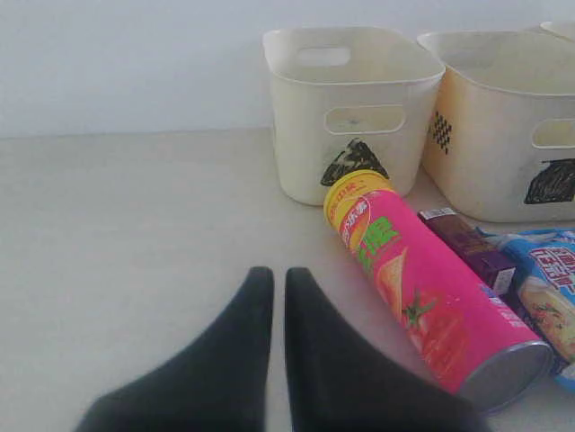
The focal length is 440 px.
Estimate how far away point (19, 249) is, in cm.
43.6
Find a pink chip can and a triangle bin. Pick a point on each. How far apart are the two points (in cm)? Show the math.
Pink chip can: pixel (431, 293), depth ≈ 30.3 cm
Triangle bin: pixel (346, 117), depth ≈ 47.0 cm
Offset in the image plane ≈ 15.4 cm
Depth offset = 47.0 − 30.3 = 16.7 cm
Total distance = √(offset in the image plane² + depth offset²) = √(15.4² + 16.7²) = 22.7 cm
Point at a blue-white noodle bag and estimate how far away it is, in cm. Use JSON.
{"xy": [548, 297], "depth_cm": 30.3}
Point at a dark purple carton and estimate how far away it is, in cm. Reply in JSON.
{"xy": [472, 253], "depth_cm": 33.1}
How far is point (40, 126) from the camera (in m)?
0.640
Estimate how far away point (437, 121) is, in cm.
50.8
